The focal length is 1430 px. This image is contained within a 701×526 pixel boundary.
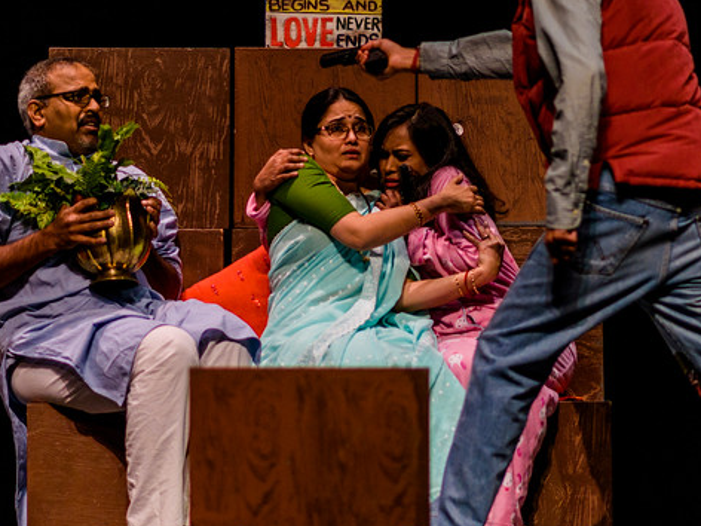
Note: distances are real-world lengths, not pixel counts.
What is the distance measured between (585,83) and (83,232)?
4.40 feet

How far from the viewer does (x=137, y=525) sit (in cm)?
333

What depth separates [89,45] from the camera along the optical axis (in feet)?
15.3

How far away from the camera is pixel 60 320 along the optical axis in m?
3.54

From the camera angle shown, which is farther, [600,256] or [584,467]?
[584,467]

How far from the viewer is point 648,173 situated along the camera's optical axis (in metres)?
2.88

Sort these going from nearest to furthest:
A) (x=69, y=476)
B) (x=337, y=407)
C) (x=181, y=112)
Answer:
(x=337, y=407)
(x=69, y=476)
(x=181, y=112)

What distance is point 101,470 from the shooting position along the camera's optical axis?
3530 millimetres

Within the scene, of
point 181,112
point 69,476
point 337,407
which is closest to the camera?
point 337,407

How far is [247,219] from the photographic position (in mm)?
4149

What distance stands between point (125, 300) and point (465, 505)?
1143 mm

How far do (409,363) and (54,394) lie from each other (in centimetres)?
86

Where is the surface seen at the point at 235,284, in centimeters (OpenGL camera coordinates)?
(-32, -6, -394)

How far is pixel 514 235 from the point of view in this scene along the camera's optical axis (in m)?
4.05

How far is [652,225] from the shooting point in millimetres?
2905

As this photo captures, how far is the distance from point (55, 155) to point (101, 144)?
0.17 metres

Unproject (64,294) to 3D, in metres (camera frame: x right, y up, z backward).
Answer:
(-0.71, -0.08, -3.57)

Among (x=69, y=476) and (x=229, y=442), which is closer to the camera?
(x=229, y=442)

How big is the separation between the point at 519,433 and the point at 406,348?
0.63m

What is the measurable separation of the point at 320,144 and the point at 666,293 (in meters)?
1.27

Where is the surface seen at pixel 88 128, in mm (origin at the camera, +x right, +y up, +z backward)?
(-694, 356, -3818)

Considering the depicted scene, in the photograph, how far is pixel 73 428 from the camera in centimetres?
354

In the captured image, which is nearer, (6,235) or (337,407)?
(337,407)
